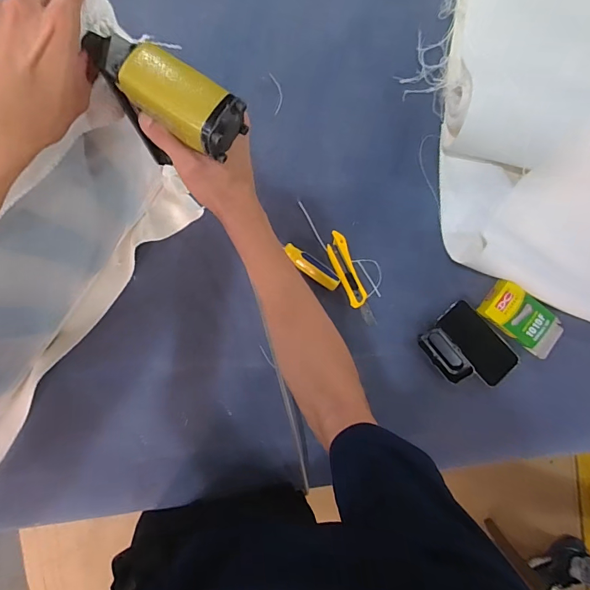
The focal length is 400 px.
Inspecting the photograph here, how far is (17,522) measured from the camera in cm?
67.9

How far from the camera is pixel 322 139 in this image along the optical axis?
71.4 cm

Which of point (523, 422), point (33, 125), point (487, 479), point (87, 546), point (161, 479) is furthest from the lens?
point (487, 479)

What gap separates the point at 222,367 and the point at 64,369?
25.7cm

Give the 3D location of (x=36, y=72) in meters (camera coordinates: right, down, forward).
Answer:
(-0.179, -0.154, 0.279)

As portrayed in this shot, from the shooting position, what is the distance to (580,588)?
4.443 ft

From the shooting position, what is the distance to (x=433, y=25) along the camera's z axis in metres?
0.741

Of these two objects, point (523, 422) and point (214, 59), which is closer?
point (214, 59)

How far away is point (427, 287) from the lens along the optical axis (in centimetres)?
72.6

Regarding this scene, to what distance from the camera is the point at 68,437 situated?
26.47 inches

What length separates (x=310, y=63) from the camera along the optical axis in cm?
71.0

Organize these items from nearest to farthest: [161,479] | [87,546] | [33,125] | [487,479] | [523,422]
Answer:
[33,125] → [161,479] → [523,422] → [87,546] → [487,479]

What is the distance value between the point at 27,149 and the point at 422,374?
667 mm

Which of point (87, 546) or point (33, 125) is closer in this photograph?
point (33, 125)

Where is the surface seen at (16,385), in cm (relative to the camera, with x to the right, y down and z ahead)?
(-44.5, 14.4, 64.5)

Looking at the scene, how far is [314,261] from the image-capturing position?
0.711 meters

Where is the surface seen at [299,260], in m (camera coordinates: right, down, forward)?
(0.007, -0.060, 0.706)

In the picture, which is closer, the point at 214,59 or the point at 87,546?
the point at 214,59

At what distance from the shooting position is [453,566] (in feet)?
0.941

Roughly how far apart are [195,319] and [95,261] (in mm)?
184

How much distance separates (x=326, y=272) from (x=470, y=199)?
28.5 cm

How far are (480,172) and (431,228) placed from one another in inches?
5.01

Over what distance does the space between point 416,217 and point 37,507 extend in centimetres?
82.1
